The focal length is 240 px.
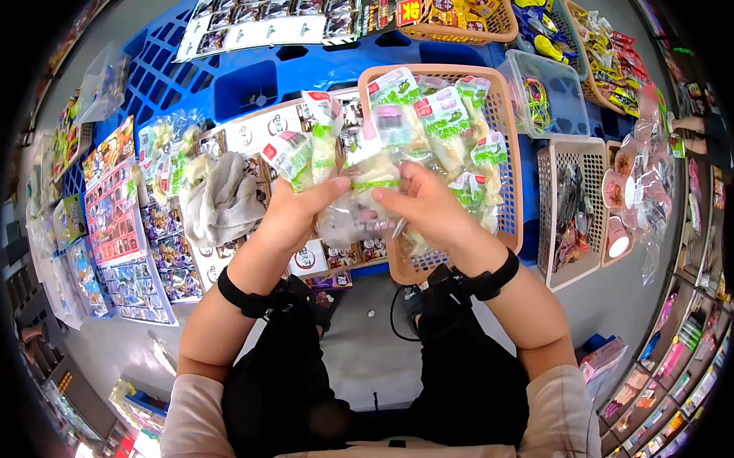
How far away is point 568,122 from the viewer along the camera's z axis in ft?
1.304

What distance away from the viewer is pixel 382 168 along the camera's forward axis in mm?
248

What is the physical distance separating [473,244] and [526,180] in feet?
1.132

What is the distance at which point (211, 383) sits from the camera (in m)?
0.188

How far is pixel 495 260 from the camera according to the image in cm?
23.5

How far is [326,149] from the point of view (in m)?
0.219

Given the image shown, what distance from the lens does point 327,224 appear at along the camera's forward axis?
429mm

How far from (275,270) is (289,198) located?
8.4cm

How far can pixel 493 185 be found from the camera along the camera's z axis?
1.175 ft

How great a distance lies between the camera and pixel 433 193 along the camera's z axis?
0.235m

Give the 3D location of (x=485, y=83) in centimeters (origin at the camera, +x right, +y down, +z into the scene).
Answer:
(20.3, -25.7, 32.9)

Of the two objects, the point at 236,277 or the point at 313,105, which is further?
the point at 236,277

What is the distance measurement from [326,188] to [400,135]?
94 mm

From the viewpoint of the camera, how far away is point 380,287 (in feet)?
2.043

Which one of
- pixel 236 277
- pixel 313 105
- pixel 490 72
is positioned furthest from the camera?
pixel 490 72

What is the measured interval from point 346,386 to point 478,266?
665 millimetres

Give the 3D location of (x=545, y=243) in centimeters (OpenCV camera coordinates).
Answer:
(39.8, 2.8, 43.5)

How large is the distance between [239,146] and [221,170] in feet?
0.216

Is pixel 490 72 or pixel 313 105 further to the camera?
pixel 490 72

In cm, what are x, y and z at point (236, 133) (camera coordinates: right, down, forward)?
(-24.0, -17.9, 37.5)

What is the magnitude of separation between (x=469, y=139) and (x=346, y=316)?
1.722ft

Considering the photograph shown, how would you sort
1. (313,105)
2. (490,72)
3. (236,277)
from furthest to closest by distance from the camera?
(490,72), (236,277), (313,105)
